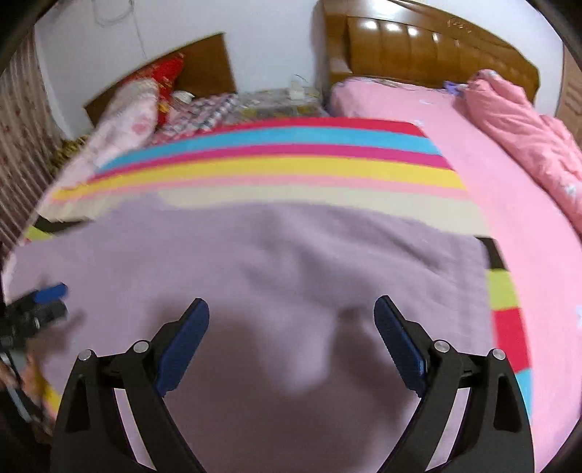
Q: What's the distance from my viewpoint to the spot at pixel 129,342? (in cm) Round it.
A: around 17 cm
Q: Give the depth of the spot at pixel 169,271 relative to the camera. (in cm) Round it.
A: around 21 cm
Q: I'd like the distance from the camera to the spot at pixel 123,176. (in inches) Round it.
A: around 16 in
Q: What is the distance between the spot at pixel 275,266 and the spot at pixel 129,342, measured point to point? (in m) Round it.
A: around 0.17 m
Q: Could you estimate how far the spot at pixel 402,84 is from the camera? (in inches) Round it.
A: around 36 in
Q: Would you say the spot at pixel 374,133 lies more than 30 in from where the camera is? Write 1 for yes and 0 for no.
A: 0
